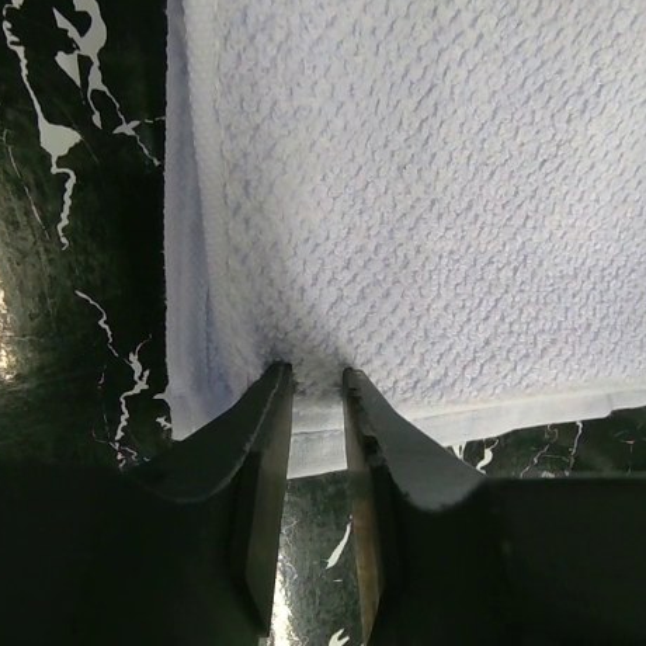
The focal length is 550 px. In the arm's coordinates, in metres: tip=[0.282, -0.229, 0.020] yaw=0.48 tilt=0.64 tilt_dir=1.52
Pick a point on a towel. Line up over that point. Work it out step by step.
Towel: pixel (480, 190)
Spot straight below the gripper: (312, 381)
Error right in the image ≈ 0.049 m
Error up in the image ≈ 0.050 m
Image right, in the arm's axes = (cos(yaw), sin(yaw)) = (cos(0.48), sin(0.48)) = (0.887, 0.462)
Image up, in the arm's axes = (-sin(yaw), cos(yaw)) = (-0.462, 0.887)
Move = error right × image right + error up × image up = 0.049 × (0.887, 0.462) + 0.050 × (-0.462, 0.887) = (0.020, 0.067) m
New position = tip + move = (0.282, -0.229) + (0.020, 0.067) = (0.302, -0.162) m
Distance to move = √(0.020² + 0.067²) = 0.070 m
Lined up already (within 0.02 m)? 0.070 ≥ 0.02, so no
